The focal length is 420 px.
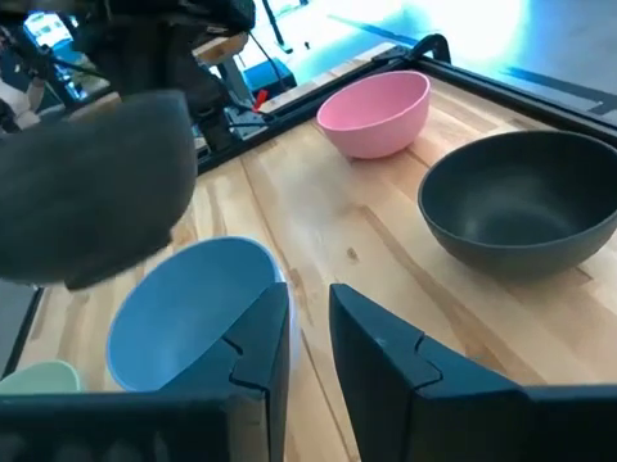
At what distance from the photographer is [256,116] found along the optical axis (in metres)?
0.78

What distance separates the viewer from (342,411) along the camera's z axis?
0.33 m

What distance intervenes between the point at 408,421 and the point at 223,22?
325 mm

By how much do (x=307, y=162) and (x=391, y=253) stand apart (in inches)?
9.94

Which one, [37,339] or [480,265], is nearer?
[480,265]

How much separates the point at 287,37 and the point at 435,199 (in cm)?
378.6

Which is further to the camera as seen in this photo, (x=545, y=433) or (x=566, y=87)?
(x=566, y=87)

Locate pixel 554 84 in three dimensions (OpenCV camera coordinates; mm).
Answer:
(1205, -724, 2121)

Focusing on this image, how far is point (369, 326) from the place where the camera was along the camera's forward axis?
82mm

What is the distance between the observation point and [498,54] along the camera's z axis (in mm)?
2516

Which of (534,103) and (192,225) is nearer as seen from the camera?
(534,103)

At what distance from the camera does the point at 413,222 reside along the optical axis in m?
0.46

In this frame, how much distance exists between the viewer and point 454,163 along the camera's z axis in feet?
1.32

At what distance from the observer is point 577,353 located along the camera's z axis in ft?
1.00

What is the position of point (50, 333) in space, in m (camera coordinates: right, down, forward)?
(-0.351, 0.139, 0.541)

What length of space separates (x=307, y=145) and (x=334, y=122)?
86 millimetres

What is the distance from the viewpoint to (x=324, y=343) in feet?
1.26
